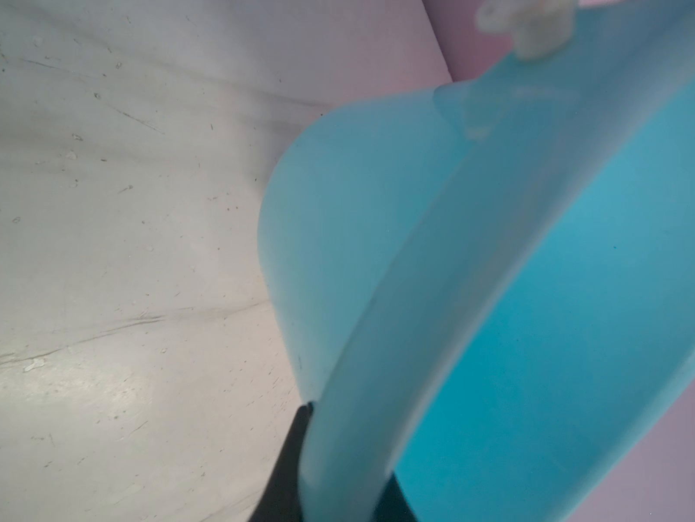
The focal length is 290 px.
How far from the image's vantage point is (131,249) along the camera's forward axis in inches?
7.87

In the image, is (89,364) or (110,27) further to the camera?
(89,364)

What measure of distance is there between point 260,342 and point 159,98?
0.690 feet

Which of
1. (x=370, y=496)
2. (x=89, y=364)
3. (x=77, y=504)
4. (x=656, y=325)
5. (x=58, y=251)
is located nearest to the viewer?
(x=370, y=496)

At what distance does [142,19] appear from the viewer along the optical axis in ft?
0.56

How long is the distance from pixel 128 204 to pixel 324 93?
0.18m

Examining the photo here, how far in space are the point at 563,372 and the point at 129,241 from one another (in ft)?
0.93

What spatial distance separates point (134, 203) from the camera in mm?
194

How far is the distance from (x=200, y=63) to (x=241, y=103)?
0.03m

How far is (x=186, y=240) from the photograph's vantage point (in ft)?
0.73

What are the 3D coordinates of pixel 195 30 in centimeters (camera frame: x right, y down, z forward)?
(-10.1, -14.3, 18.8)

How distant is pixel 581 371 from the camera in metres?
0.16

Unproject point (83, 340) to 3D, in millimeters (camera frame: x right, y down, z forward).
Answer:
(-184, 52, 197)

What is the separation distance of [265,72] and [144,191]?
123 mm

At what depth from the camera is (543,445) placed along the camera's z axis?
166mm

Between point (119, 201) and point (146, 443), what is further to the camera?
point (146, 443)

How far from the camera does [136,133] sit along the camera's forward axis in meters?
0.18

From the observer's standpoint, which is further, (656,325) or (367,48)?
(367,48)

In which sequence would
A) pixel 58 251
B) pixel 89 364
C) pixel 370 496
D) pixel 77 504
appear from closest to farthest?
1. pixel 370 496
2. pixel 58 251
3. pixel 89 364
4. pixel 77 504

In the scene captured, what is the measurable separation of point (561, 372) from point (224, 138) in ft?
0.86

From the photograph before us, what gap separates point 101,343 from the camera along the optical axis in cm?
20.5

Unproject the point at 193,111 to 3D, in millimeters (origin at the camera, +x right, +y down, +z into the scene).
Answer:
(-108, -98, 200)

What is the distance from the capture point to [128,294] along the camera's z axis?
207 millimetres
